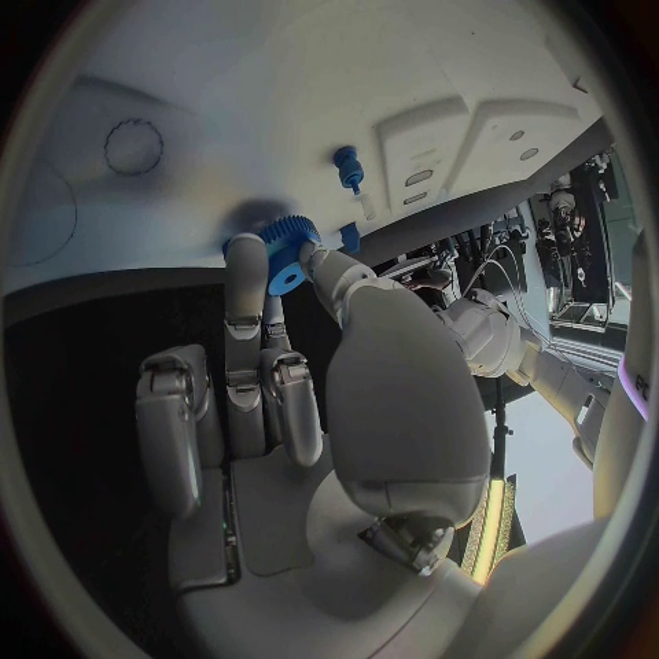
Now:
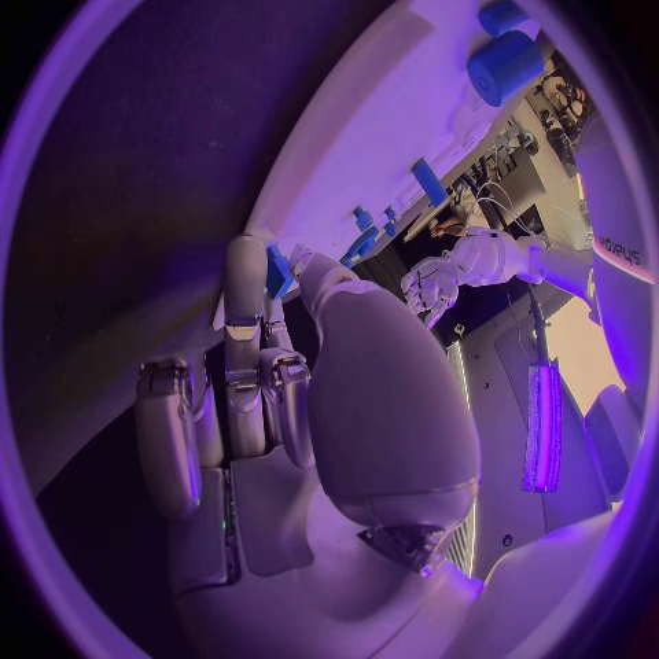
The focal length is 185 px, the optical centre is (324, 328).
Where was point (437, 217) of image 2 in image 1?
[412, 273]
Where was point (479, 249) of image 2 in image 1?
[493, 329]
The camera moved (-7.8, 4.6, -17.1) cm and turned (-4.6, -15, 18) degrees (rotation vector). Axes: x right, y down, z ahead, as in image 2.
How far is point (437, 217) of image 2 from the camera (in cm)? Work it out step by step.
In image 1: (412, 273)
Lens distortion: too large to triangulate
Depth by eye ≈ 161.2 cm
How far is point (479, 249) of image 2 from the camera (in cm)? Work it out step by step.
In image 1: (493, 329)
Lens distortion: too large to triangulate
Depth by eye ≈ 29.2 cm
